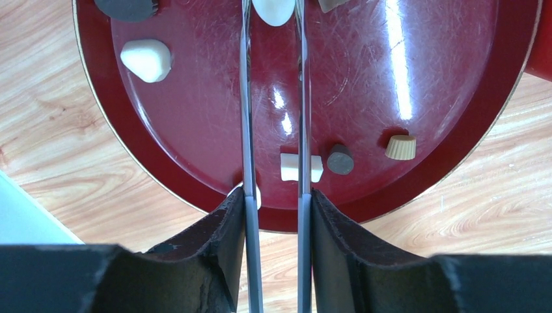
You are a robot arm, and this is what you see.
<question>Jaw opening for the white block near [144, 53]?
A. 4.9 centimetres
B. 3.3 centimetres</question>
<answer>B</answer>
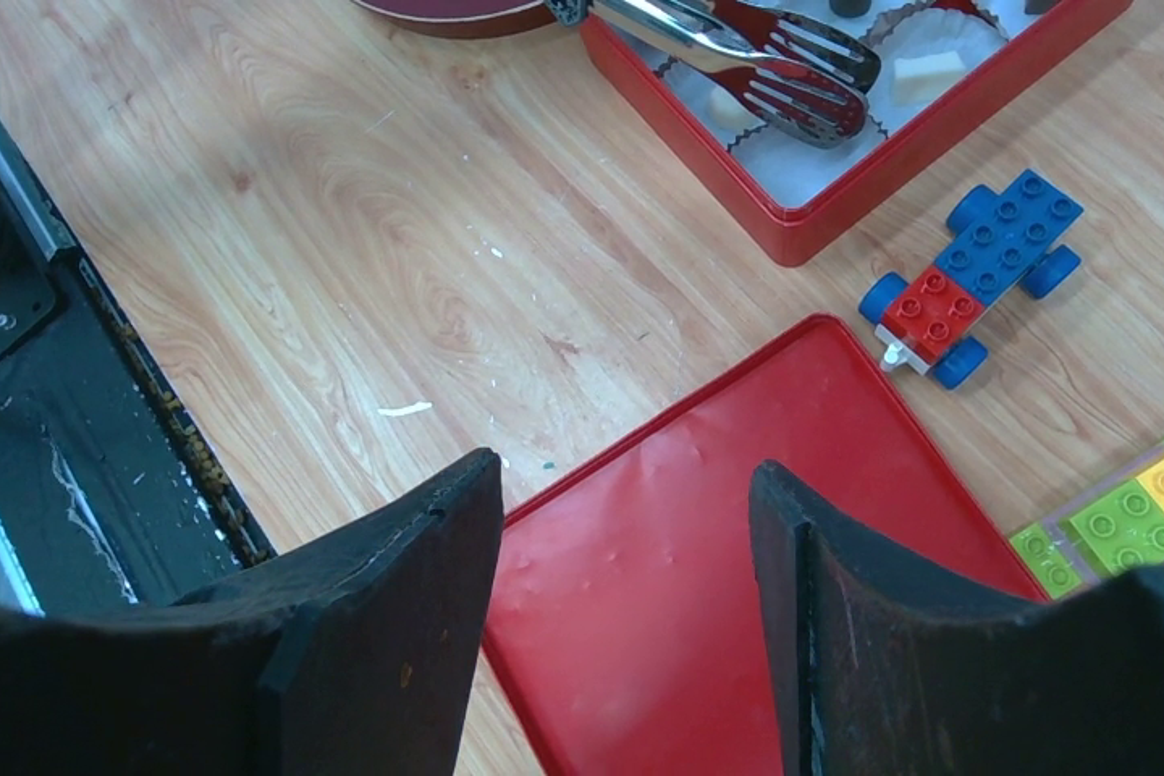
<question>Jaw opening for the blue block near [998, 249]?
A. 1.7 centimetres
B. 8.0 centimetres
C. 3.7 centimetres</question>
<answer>C</answer>
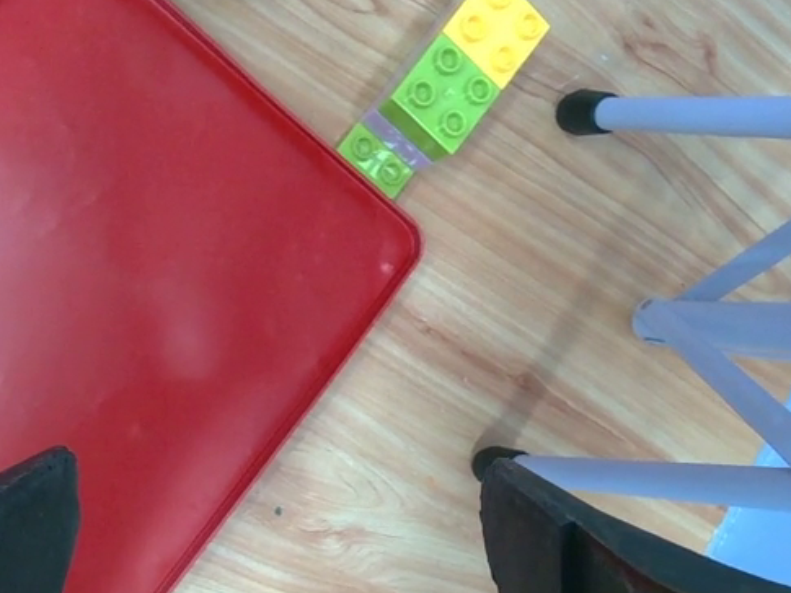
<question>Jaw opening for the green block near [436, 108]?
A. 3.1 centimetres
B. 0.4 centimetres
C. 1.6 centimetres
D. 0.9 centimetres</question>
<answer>A</answer>
